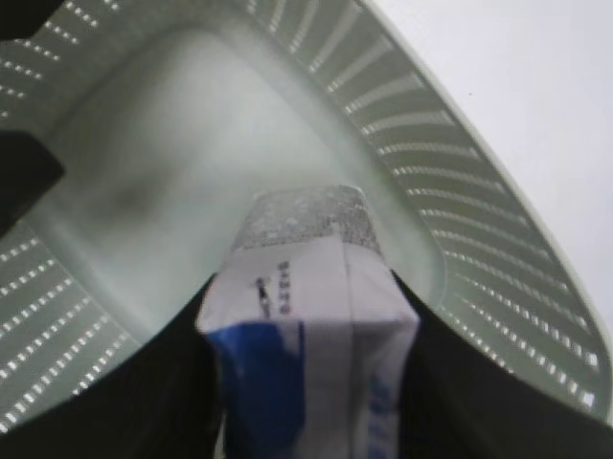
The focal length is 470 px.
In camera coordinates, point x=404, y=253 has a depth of 27 centimeters.
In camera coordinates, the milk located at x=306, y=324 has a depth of 8 centimeters.
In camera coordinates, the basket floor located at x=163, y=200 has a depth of 26 centimeters.
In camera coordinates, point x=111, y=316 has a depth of 25 centimeters.
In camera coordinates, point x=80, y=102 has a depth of 25 centimeters.
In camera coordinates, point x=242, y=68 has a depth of 25 centimeters.
